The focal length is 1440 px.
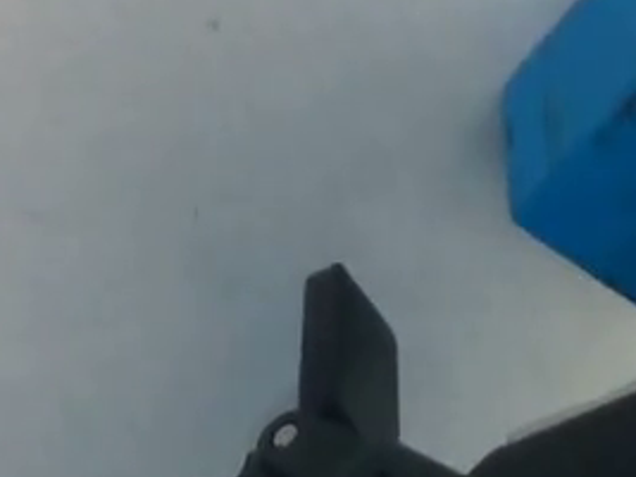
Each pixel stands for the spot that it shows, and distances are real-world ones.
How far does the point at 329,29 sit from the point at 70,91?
0.181 ft

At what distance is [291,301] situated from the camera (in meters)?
0.326

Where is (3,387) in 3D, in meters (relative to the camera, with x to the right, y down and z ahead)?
(-0.074, 0.036, 0.348)

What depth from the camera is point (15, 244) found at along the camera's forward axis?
1.066 ft

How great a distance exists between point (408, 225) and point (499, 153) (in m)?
0.026

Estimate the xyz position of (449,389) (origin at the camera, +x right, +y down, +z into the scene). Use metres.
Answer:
(0.031, 0.035, 0.336)

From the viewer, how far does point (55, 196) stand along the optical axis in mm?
317

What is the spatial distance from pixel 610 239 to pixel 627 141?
0.067 feet

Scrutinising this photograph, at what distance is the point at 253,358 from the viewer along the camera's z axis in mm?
337

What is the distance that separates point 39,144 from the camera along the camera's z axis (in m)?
0.310

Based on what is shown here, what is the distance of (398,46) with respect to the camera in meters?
0.289

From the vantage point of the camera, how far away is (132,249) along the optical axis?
0.322m

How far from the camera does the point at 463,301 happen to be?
32.2 centimetres

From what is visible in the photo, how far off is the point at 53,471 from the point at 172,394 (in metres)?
0.041

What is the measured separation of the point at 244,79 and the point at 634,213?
93 mm

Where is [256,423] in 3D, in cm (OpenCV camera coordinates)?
(-1.5, 4.4, 34.7)

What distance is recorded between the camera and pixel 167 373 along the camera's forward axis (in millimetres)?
341

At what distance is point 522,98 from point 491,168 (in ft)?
0.096
